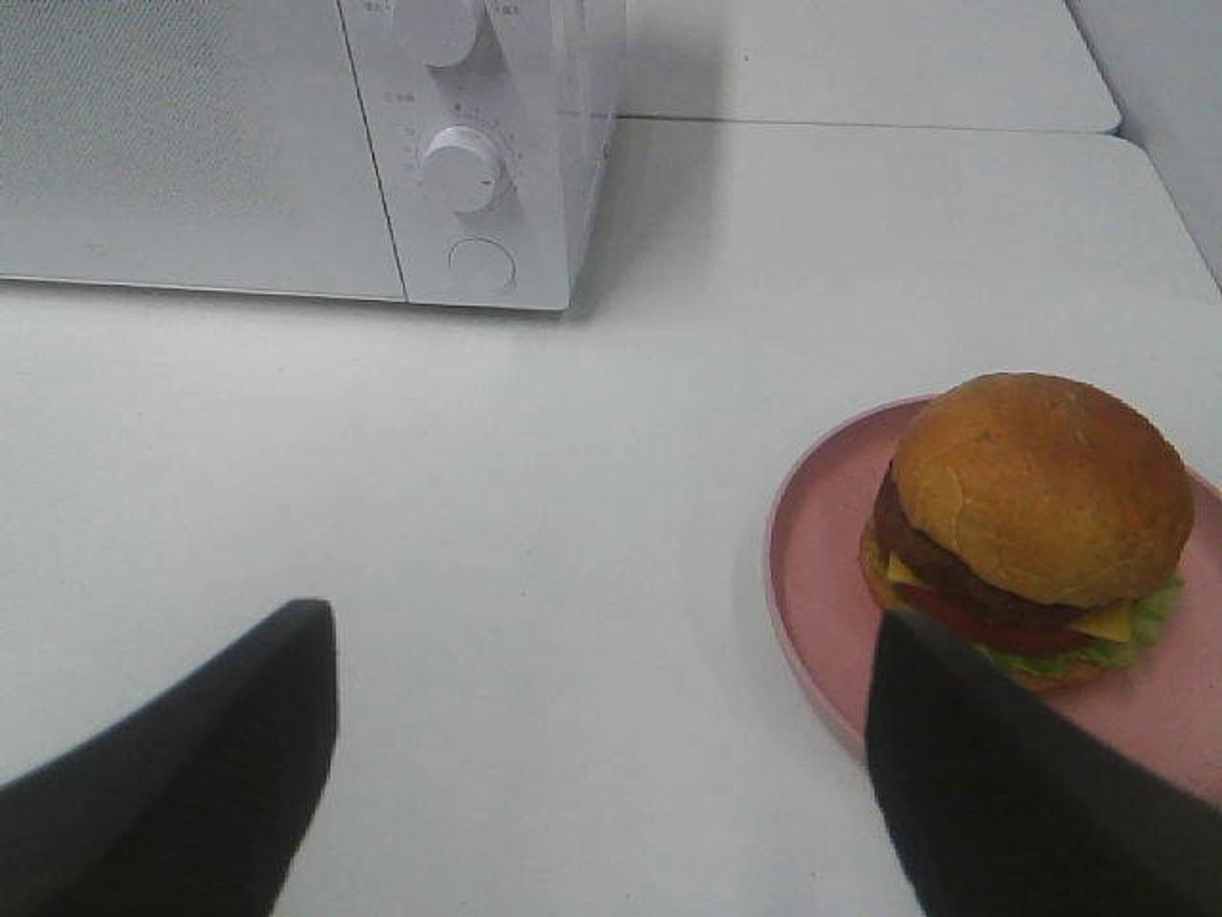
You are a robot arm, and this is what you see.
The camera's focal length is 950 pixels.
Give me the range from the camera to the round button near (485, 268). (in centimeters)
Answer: 51.1 centimeters, roughly.
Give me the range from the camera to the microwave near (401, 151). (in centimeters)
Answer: 46.7 centimeters, roughly.
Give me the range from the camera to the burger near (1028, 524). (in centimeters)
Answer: 31.8 centimeters, roughly.
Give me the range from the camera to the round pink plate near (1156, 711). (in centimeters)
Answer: 37.0 centimeters, roughly.
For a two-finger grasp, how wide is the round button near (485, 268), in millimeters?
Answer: Approximately 35 millimeters.
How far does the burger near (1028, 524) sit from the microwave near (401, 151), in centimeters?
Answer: I'd say 32.7 centimeters.
